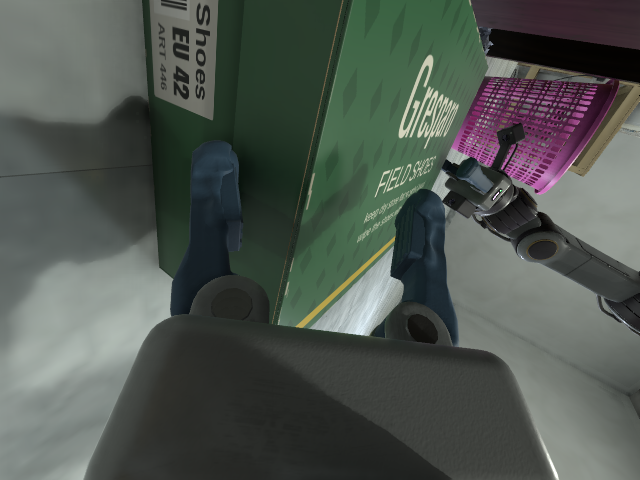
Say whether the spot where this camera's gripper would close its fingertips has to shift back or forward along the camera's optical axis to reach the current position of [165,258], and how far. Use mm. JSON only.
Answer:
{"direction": "forward", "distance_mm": 68}

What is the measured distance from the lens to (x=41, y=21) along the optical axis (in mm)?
103

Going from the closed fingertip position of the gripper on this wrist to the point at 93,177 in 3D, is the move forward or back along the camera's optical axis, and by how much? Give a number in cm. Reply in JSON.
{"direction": "forward", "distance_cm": 1.9}

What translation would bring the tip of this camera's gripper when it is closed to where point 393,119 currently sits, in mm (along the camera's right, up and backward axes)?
(36, 38, -18)

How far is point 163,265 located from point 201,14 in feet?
0.499

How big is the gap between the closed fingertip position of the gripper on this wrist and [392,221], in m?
0.151

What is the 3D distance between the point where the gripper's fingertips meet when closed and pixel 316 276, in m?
0.054

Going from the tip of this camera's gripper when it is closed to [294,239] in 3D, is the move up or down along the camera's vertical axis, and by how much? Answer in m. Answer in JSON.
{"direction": "down", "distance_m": 0.024}

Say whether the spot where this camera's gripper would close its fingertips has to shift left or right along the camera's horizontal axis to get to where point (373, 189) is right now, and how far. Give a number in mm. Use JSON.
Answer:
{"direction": "right", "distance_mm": 30}

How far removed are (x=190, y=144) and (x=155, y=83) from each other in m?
0.035

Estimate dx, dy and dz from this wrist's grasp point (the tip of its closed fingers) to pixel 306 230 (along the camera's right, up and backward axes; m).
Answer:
(-0.008, -0.020, 0.006)

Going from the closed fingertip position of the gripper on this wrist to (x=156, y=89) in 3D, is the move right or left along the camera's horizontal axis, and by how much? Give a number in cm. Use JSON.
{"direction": "left", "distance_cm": 8.5}

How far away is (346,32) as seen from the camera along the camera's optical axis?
0.078m

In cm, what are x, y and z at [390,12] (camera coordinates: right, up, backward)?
(2.4, 7.7, -9.2)

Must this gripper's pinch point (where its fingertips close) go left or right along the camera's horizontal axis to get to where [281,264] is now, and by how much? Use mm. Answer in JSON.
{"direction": "left", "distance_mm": 19}

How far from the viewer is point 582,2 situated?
0.324 meters

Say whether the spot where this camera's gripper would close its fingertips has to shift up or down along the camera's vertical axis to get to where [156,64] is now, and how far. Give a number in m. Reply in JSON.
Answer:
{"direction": "up", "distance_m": 0.061}

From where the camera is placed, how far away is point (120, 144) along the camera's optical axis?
5.64 inches

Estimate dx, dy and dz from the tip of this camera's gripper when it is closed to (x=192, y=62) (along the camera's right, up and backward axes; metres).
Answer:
(-0.057, 0.054, 0.002)

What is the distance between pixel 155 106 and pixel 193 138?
1.27 inches
